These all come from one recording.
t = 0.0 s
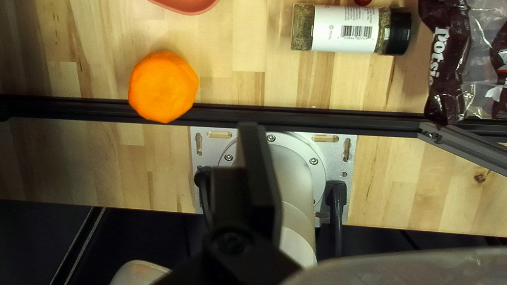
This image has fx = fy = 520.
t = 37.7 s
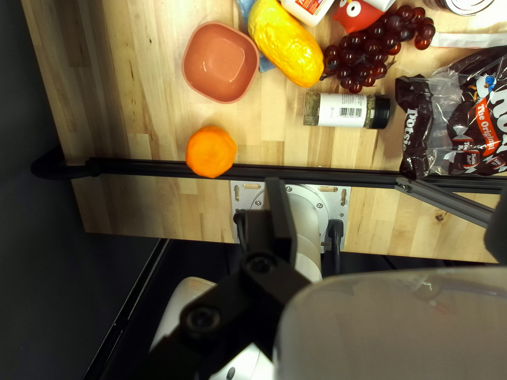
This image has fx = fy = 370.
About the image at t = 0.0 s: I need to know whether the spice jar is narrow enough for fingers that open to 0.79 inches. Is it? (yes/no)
no
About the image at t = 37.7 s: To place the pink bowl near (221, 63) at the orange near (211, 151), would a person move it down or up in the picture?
down
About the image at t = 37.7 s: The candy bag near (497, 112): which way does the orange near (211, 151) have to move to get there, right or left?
right
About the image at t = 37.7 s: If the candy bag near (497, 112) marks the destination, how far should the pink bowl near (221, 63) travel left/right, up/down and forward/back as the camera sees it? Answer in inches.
13.0 inches to the right, 3.1 inches down and 2.3 inches back
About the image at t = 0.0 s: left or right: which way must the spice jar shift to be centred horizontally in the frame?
left
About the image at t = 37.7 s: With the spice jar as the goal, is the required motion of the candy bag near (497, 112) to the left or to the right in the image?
left
